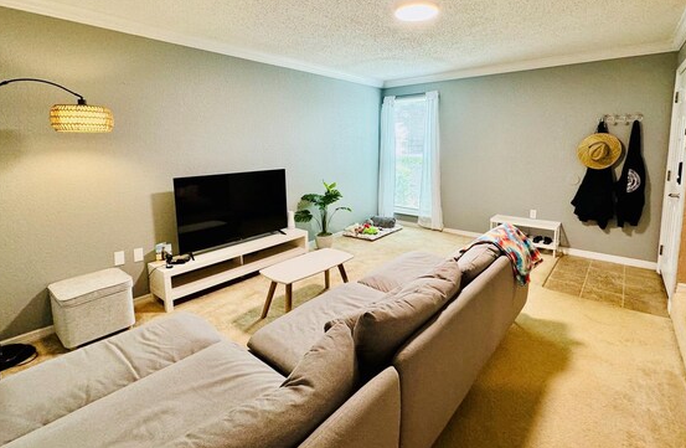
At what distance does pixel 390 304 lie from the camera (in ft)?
4.86

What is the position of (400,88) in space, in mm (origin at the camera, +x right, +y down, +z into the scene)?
(904, -2140, 6013)

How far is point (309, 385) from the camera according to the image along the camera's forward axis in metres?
1.09

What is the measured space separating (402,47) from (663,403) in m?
3.58

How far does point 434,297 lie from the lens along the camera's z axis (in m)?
1.64

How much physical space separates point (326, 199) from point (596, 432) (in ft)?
11.8

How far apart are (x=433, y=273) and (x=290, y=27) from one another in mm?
2522

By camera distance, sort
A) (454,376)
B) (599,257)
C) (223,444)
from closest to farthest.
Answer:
1. (223,444)
2. (454,376)
3. (599,257)

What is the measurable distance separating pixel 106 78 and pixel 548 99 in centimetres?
471

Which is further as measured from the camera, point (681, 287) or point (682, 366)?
point (681, 287)

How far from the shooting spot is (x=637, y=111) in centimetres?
407

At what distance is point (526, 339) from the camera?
8.88 ft

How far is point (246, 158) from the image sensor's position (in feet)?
13.6

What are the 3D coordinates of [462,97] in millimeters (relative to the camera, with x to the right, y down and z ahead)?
(1689, -1791, 5374)

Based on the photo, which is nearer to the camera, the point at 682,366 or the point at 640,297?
the point at 682,366

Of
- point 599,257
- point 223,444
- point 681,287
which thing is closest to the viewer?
point 223,444

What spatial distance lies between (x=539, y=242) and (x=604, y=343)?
7.63 ft

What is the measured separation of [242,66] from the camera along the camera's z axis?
3997 millimetres

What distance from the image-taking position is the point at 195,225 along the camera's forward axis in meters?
3.52

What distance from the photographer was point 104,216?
310 centimetres

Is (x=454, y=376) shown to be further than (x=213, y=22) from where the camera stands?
No

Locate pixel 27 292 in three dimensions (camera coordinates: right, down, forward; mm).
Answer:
(-2320, 504, 2758)

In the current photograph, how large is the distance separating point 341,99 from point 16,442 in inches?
193
